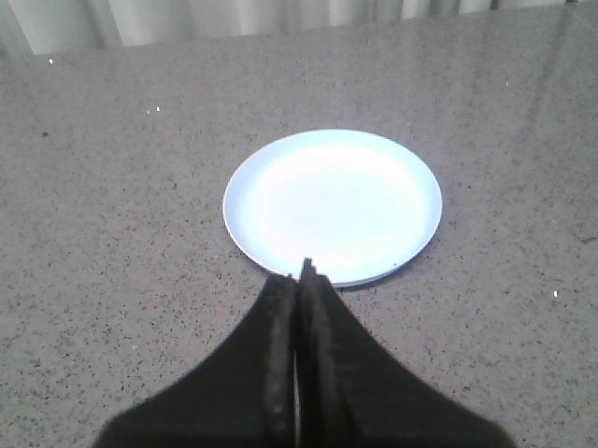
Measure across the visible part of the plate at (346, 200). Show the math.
Real size ≈ 18.2 cm
Edges: (228, 183), (436, 228)
Size in the image = √((436 - 228)² + (228 - 183)²) = 213 px
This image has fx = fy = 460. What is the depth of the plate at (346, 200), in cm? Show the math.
Depth = focal length × real size / size in the image = 460 × 18.2 / 213 = 39.3 cm
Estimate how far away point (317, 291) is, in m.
0.108
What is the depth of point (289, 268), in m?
0.358
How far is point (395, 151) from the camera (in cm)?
43.3
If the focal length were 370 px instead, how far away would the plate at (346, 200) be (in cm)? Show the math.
Depth = focal length × real size / size in the image = 370 × 18.2 / 213 = 31.6 cm
